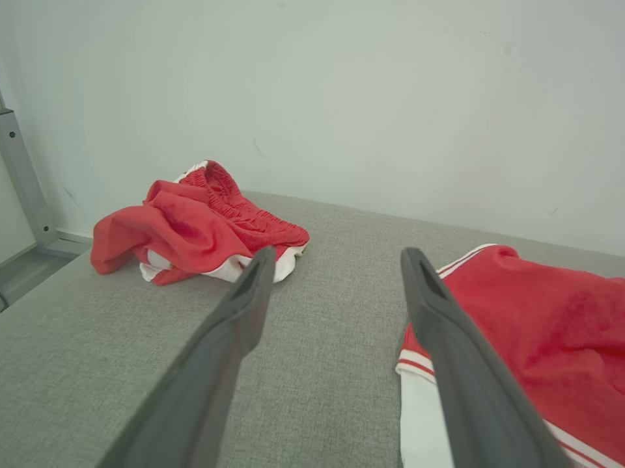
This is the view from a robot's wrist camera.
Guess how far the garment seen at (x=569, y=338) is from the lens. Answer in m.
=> Maybe 0.20 m.
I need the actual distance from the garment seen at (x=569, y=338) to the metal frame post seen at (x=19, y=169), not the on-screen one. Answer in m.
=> 0.91 m or so.
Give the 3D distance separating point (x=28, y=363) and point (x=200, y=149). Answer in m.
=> I'd say 0.47 m.
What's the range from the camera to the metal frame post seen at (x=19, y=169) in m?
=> The camera is 0.65 m from the metal frame post seen at (x=19, y=169).
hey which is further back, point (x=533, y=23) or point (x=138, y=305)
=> That would be point (x=533, y=23).
